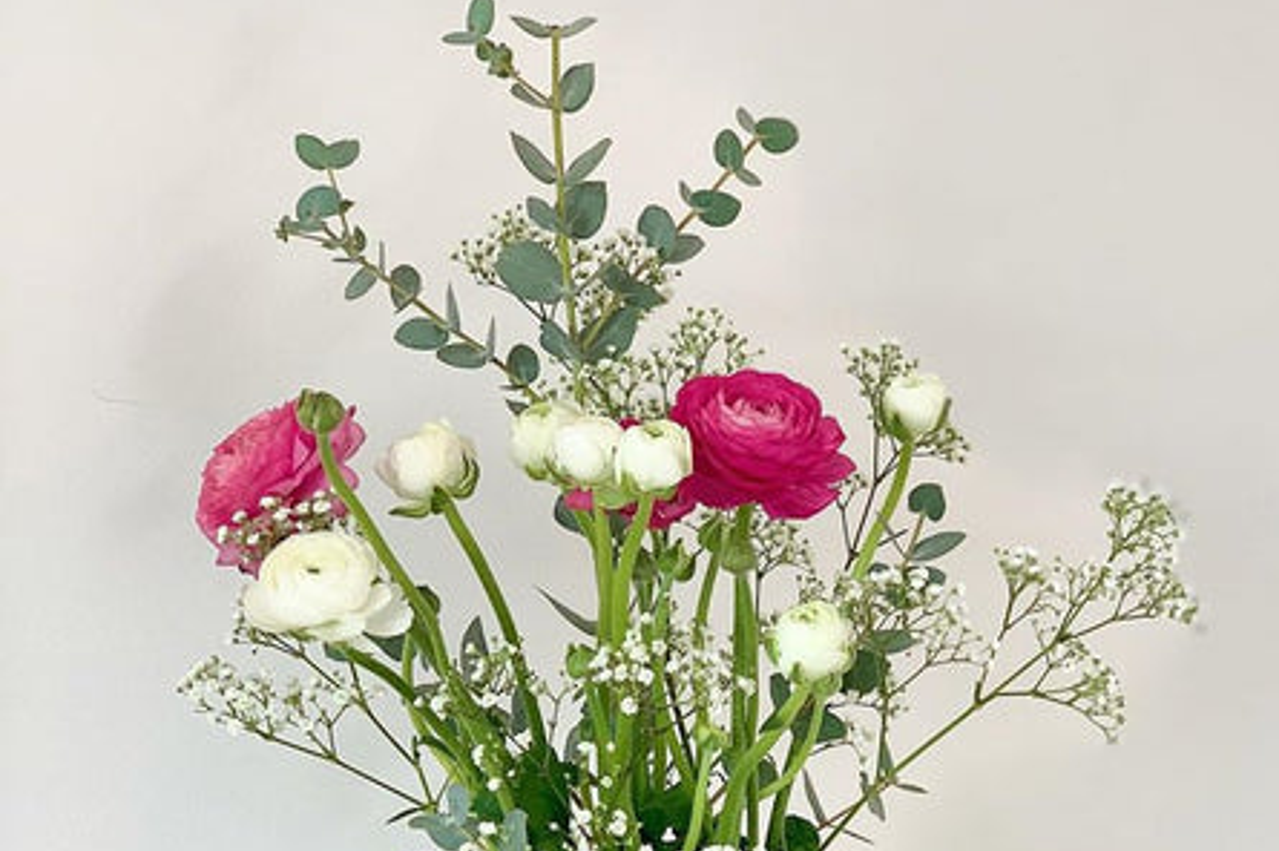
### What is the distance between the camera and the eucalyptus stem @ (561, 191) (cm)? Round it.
118 cm

